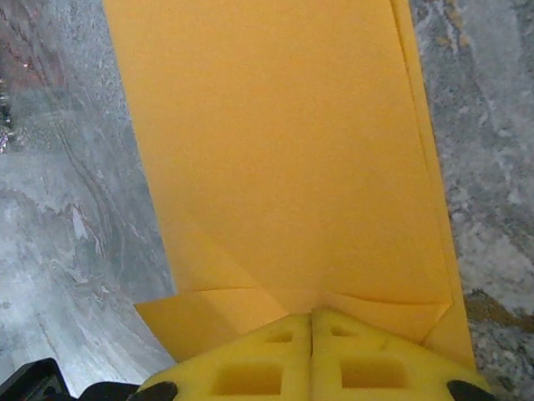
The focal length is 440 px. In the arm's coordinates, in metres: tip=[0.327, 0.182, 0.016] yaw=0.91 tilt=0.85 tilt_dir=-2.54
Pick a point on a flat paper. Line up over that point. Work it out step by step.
Flat paper: at (273, 100)
Where the gripper would land: (322, 328)
Error right in the picture ≈ -0.012 m
Error up in the picture ≈ 0.049 m
Picture right, in the arm's axes = (cos(yaw), sin(yaw)) = (cos(0.91), sin(0.91)) = (0.614, 0.790)
Picture up, in the arm's axes = (-sin(yaw), cos(yaw)) = (-0.790, 0.614)
Move = error right · picture right + error up · picture up = -0.012 · (0.614, 0.790) + 0.049 · (-0.790, 0.614) = (-0.046, 0.021) m
New position = tip + move = (0.327, 0.182) + (-0.046, 0.021) = (0.281, 0.203) m
Distance to move = √((-0.046)² + 0.021²) = 0.051 m
Lined up to begin with (within 0.02 m)? 0.051 ≥ 0.02, so no
